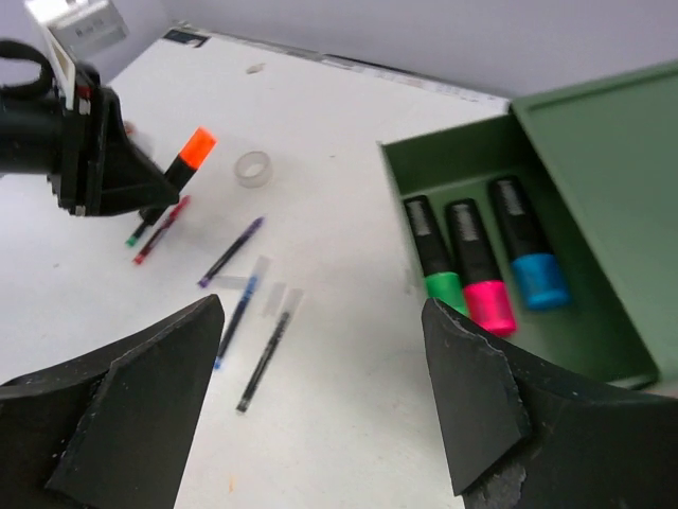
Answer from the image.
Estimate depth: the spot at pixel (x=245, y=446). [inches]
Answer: About 15.9 inches
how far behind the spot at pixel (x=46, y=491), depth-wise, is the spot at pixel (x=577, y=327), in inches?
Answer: About 7.4 inches
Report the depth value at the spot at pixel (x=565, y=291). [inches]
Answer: About 10.1 inches
